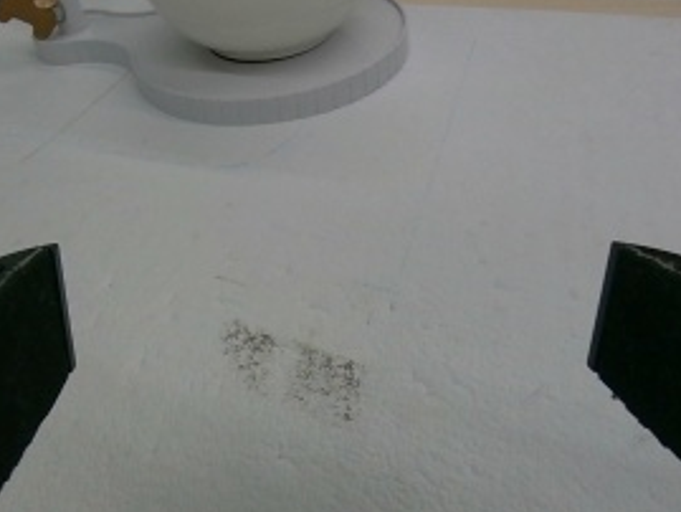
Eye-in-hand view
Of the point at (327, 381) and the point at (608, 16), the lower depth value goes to the point at (327, 381).
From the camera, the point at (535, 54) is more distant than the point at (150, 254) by 10.3 cm.
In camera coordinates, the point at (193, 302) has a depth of 19.9 cm.
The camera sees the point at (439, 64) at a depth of 31.8 cm.
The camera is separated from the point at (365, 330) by 19.0 cm.
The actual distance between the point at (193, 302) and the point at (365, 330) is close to 6.4 cm.
